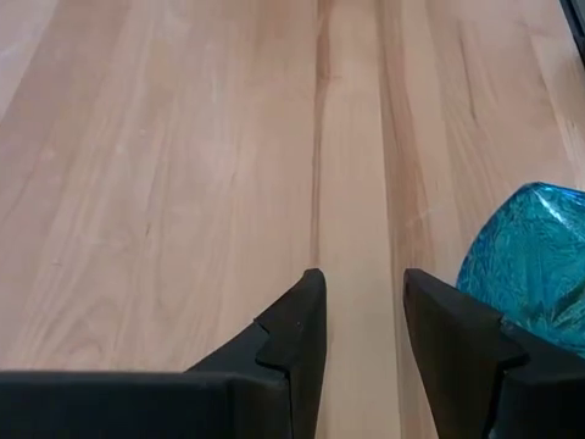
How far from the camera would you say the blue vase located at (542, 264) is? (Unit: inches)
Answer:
Roughly 5.3 in.
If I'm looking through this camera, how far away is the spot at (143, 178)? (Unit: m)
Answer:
It's about 0.240 m away.
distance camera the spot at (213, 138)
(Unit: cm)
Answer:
Looks like 25.6 cm.
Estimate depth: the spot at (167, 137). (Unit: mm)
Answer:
Looks like 254 mm.
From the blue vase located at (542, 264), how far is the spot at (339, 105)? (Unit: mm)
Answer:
Best guess: 181 mm.
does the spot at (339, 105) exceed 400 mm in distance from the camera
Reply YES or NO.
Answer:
NO
